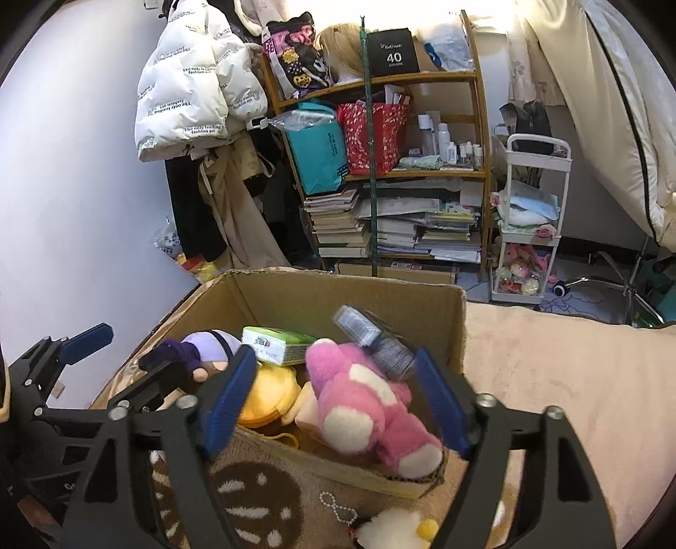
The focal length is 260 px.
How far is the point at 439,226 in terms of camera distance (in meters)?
0.867

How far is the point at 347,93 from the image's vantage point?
2.274 feet

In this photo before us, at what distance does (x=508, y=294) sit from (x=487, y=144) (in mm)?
492

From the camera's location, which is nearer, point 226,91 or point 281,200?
point 226,91

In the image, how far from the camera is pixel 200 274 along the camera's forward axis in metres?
1.040

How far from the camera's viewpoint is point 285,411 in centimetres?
20.8

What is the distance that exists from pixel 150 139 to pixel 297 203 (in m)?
0.661

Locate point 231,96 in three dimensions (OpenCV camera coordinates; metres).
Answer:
(-0.335, -0.584, 0.630)

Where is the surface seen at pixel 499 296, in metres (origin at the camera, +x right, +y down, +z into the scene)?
(0.551, 0.054, 0.764)

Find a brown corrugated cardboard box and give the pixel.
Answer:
[448,321]

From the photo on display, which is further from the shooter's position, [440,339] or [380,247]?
[380,247]

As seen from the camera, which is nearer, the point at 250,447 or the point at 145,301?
the point at 250,447

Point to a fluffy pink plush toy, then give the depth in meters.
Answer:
[363, 401], 0.094 meters

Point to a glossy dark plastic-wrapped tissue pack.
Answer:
(374, 342)

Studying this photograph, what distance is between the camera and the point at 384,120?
2.244 ft

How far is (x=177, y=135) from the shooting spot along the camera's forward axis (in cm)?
52.3

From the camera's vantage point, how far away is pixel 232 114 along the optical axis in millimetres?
680

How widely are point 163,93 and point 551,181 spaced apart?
1264mm

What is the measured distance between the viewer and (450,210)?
83.5 centimetres

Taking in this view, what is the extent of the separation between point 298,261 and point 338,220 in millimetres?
337
